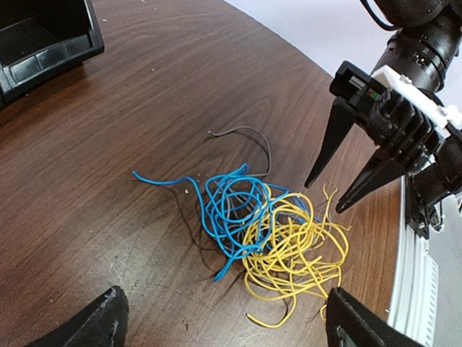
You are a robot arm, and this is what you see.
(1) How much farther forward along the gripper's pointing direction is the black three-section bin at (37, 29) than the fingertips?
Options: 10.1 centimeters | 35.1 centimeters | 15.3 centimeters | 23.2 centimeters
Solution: 23.2 centimeters
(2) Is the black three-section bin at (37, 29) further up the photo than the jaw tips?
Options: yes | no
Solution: yes
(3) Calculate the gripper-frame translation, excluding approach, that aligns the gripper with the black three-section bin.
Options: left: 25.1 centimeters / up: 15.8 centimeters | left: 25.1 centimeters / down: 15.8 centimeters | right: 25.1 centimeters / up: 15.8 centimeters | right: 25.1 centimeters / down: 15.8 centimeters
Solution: left: 25.1 centimeters / up: 15.8 centimeters
